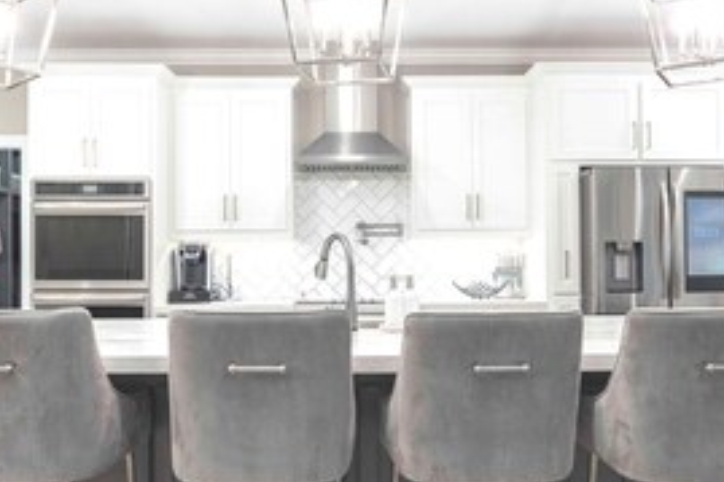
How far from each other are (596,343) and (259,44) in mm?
3433

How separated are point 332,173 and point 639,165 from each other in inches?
70.7

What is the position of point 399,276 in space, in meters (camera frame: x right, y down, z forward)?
(0.23, 0.21, 5.24)

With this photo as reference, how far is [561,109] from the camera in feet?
16.1

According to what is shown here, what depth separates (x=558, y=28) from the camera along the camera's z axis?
15.9 ft

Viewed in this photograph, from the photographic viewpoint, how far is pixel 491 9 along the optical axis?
4.50 m

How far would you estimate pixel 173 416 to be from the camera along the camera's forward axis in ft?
6.57

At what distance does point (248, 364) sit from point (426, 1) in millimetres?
2919

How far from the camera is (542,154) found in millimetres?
4912

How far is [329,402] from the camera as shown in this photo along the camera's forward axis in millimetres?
1975

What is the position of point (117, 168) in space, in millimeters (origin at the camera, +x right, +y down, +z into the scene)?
(-1373, -406, 4888)

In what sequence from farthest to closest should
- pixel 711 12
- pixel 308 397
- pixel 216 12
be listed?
pixel 216 12 → pixel 711 12 → pixel 308 397

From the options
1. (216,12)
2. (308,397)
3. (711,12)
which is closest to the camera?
(308,397)

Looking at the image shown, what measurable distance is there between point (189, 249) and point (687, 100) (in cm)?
300

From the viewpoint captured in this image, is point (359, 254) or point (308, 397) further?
point (359, 254)

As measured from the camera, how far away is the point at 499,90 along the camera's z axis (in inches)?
201

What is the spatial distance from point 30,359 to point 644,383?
54.8 inches

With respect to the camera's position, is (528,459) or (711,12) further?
(711,12)

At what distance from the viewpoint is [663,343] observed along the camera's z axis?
1.94m

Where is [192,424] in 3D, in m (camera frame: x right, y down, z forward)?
(-0.38, 0.42, 1.97)

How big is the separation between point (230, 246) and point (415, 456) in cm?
346

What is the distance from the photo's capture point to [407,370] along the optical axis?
6.47 ft

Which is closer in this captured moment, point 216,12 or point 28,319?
point 28,319
